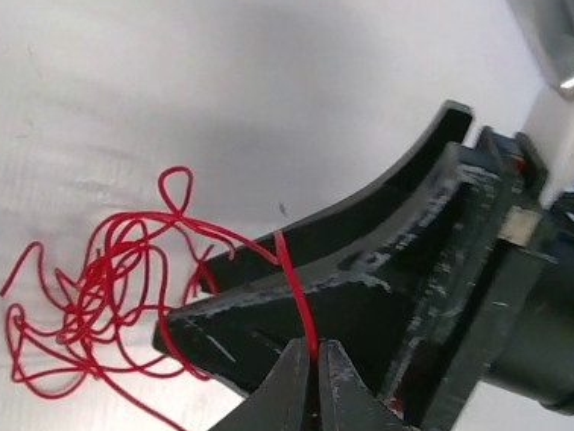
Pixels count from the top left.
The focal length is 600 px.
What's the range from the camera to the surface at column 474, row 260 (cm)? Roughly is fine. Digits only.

15

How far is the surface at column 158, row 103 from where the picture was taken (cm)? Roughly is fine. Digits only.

26

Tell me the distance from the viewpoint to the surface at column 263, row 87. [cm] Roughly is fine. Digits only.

28

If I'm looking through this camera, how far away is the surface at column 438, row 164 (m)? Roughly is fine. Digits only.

0.16

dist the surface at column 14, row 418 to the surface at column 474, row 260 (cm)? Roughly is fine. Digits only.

20

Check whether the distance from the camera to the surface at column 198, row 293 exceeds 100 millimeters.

Yes.

